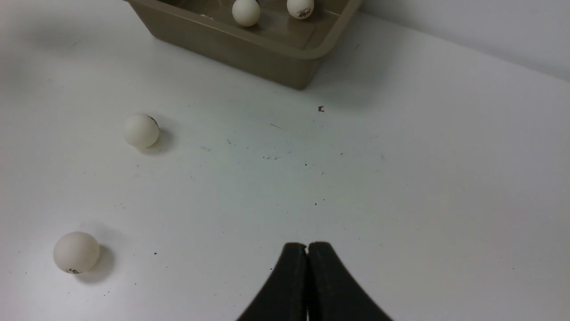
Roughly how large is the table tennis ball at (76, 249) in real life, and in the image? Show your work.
Physical size: about 4.0 cm
Edges: (76, 232), (76, 273)
Size in the image = 273 - 232 = 41 px
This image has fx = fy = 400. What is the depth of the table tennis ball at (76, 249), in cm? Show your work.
Distance = focal length * physical size / size in the image = 400 * 4.0 / 41 = 39.0 cm
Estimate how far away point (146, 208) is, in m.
0.451
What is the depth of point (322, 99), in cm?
53.8
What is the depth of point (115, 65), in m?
0.559
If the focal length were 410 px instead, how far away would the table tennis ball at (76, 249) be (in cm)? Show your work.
Distance = focal length * physical size / size in the image = 410 * 4.0 / 41 = 40.0 cm
